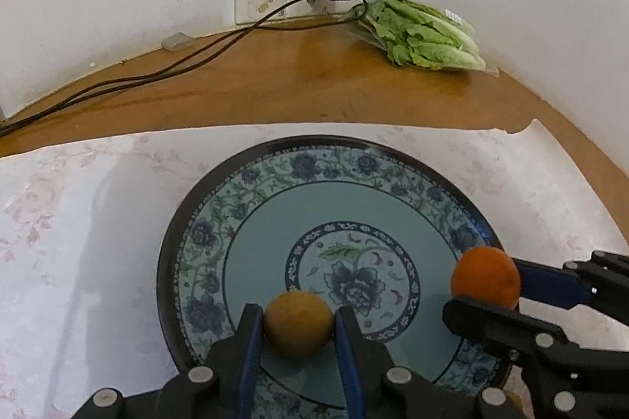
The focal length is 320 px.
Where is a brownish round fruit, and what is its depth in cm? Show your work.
Position in the image: (298, 324)
Opposite edges: (298, 290), (298, 357)
Apparent size = 357 − 290 = 67 px
Real size ≈ 2.5 cm
Distance = focal length × real size / apparent size = 320 × 2.5 / 67 = 11.9 cm
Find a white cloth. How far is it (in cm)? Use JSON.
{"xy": [36, 312], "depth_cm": 11.7}
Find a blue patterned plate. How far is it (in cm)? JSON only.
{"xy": [350, 221], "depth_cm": 16.9}
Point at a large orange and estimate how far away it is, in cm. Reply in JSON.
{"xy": [485, 273], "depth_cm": 11.5}
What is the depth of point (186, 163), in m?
0.19
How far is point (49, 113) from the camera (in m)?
0.23
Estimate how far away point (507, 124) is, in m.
0.31
